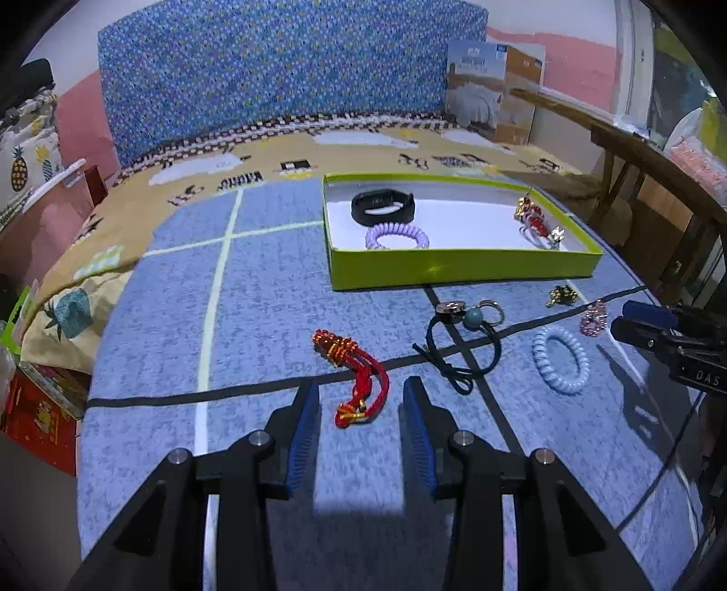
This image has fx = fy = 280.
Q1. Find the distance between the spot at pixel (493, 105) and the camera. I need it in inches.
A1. That's 35 in.

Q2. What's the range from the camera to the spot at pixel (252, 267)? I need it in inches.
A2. 8 in or so.

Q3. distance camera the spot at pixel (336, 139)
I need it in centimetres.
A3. Close to 79 cm.

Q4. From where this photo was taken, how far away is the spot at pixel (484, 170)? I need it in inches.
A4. Maybe 25 in.

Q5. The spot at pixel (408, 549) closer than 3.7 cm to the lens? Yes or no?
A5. no

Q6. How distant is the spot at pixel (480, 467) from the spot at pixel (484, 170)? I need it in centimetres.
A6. approx 77 cm

